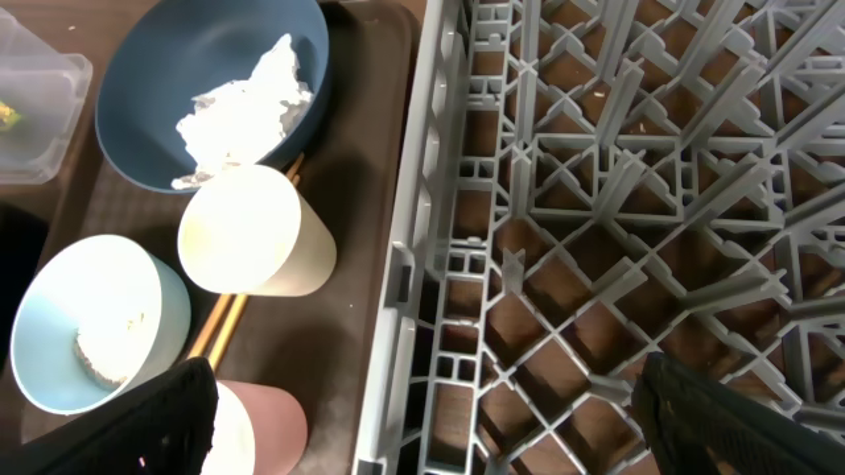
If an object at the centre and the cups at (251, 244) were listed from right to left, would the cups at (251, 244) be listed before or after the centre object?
after
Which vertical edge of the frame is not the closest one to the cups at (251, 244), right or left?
right
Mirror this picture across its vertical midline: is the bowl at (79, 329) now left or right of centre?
right
